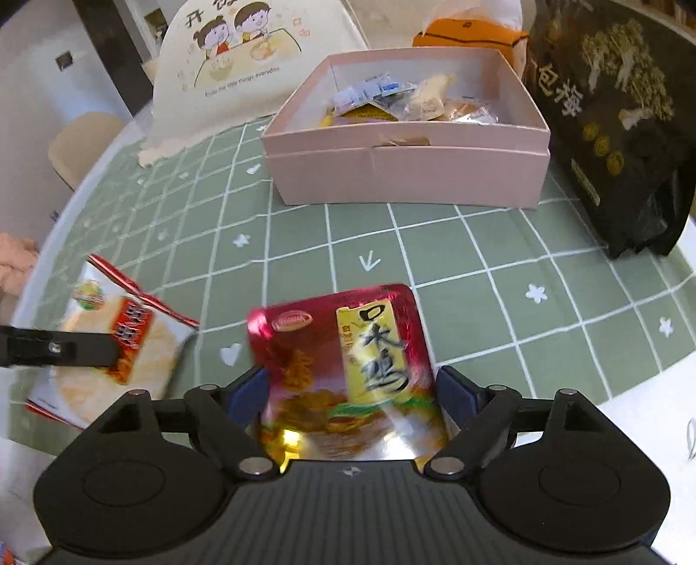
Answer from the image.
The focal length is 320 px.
Subtracting the depth of the point at x=376, y=151 from that of the point at x=373, y=216 gives thirty-three millimetres.
Subtracting the depth of the point at x=547, y=349 from that of the point at x=562, y=218 gives forty-four millimetres.
Subtracting the depth of the point at x=275, y=297 from that of the point at x=244, y=219 gives fifty-two millimetres.
The distance between the lens and the point at x=450, y=297 is one hundred eighty-three millimetres.
